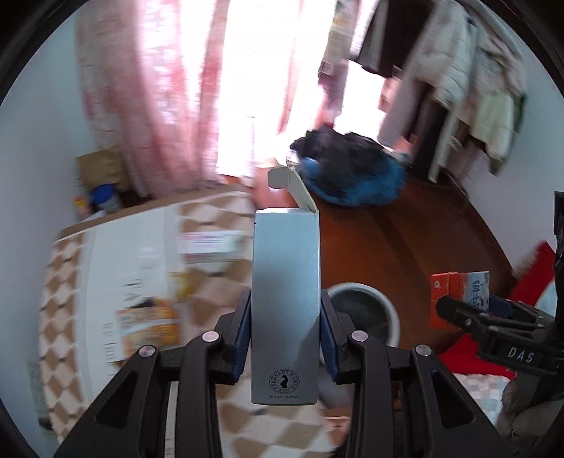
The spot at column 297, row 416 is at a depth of 24 cm.
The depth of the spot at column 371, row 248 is 100 cm.
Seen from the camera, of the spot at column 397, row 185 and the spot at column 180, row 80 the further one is the spot at column 397, row 185.
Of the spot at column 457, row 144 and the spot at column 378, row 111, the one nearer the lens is the spot at column 457, row 144.
